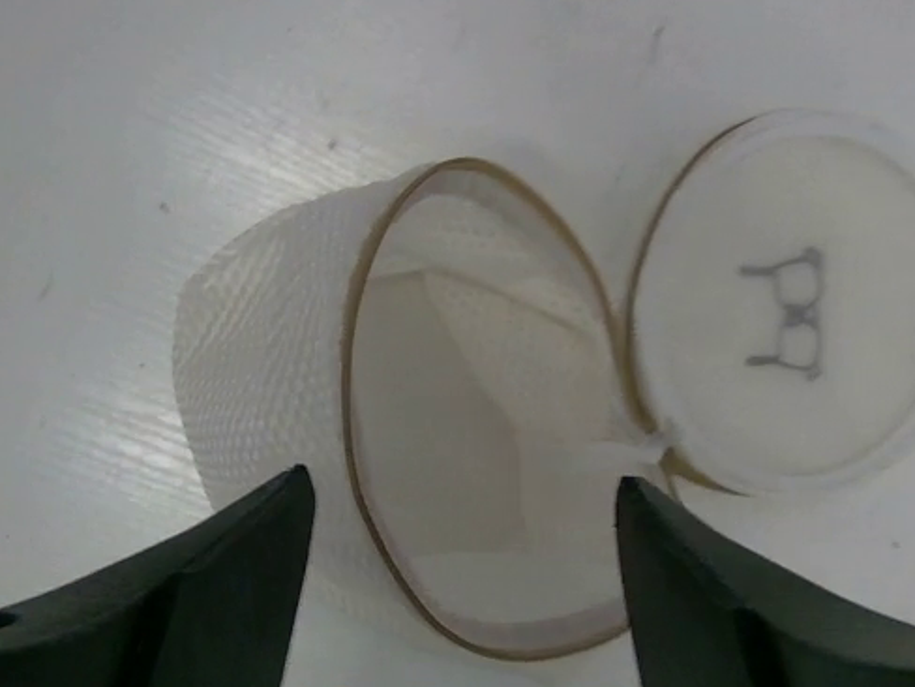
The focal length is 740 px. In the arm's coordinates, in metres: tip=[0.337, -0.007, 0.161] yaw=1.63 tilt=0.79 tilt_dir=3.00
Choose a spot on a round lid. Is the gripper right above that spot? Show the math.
Round lid: pixel (797, 293)
Where the gripper would land: (407, 404)
Offset right in the picture ≈ 0.167 m
Offset up in the picture ≈ 0.046 m
Picture right, in the arm's axes = (cos(yaw), sin(yaw)) = (cos(1.63), sin(1.63)) = (-0.059, 0.998)
Picture up, in the arm's axes = (-sin(yaw), cos(yaw)) = (-0.998, -0.059)
Move = offset right · picture right + offset up · picture up = 0.167 · (-0.059, 0.998) + 0.046 · (-0.998, -0.059) = (-0.056, 0.164) m
Goal = tip + move = (0.337, -0.007) + (-0.056, 0.164) = (0.281, 0.157) m
Length of the move = √((-0.056)² + 0.164²) = 0.173 m
Lined up (within 0.02 m)? 0.173 ≥ 0.02, so no
